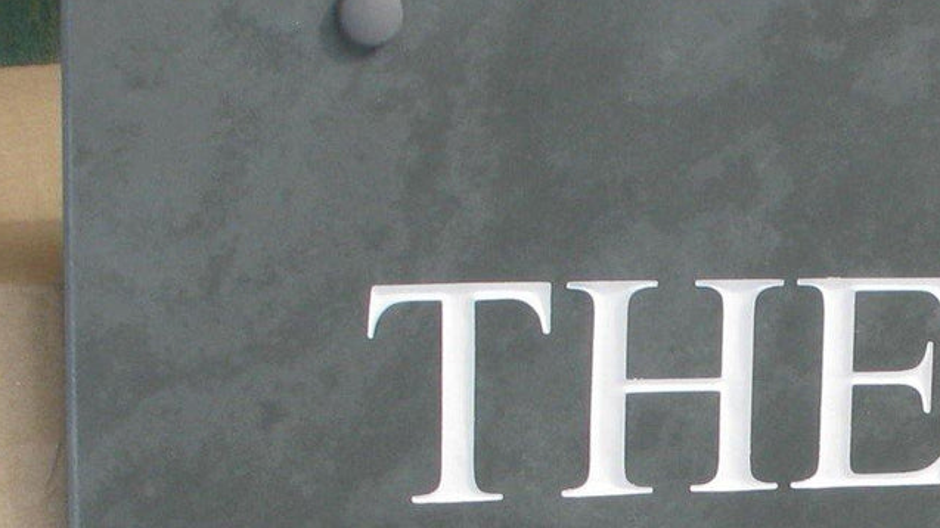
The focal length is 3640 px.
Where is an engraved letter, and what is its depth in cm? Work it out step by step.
Location: (459, 369)
Opposite edges: (455, 500), (462, 285)
Span in the image = √((462 - 455)² + (500 - 285)²) = 215 px
True span ≈ 4.9 cm
Depth = focal length × true span / span in the image = 3640 × 4.9 / 215 = 83.0 cm
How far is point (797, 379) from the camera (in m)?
0.853
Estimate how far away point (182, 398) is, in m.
0.818
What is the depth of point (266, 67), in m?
0.808
